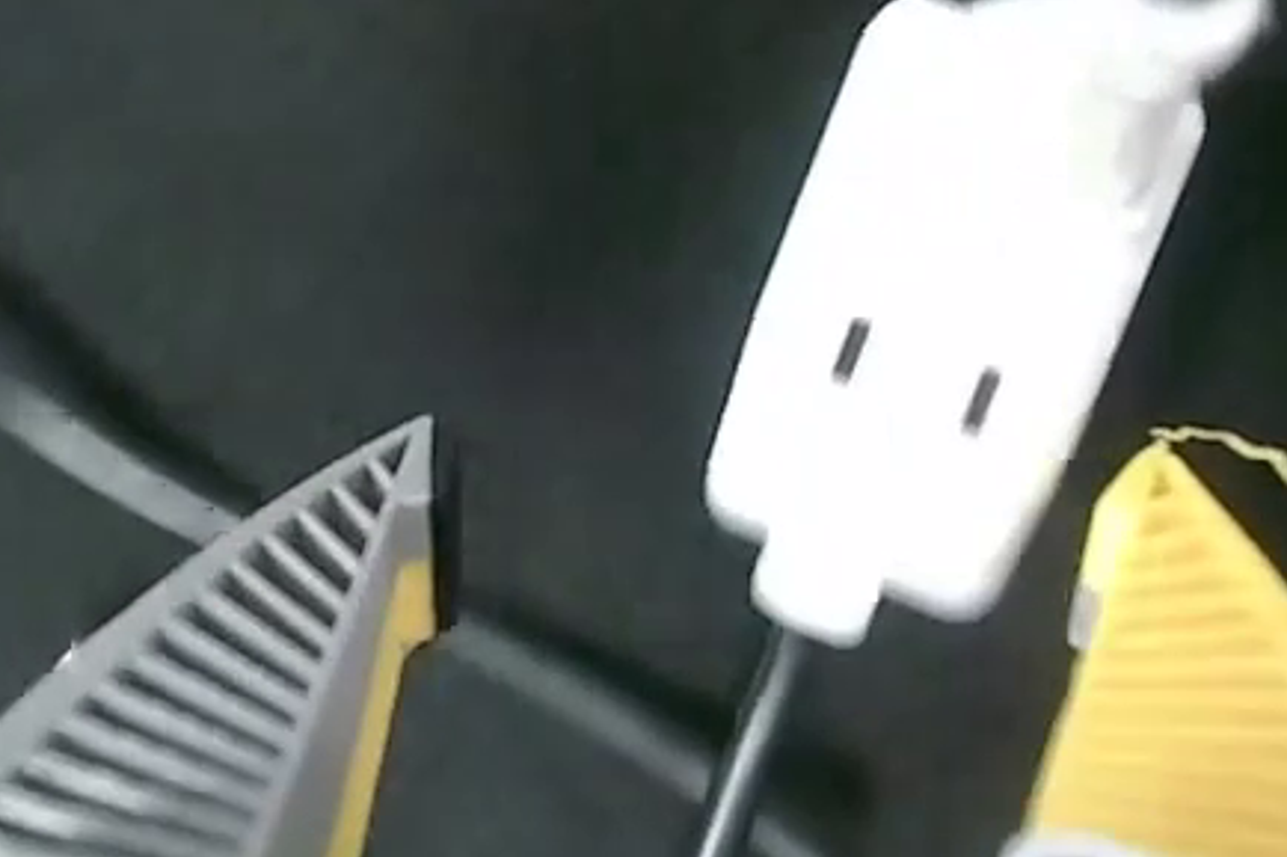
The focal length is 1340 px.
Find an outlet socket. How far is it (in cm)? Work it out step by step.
Location: (968, 286)
Edge pixels: (803, 188), (1121, 334)
Size in pixels = √((1121 - 803)² + (334 - 188)²) = 350 px
Real size ≈ 2.9 cm
Distance from the camera = focal length · real size / size in pixels = 1340 · 2.9 / 350 = 11.1 cm
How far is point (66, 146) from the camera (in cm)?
15.2
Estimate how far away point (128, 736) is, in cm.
8.7
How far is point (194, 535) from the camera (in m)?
0.150
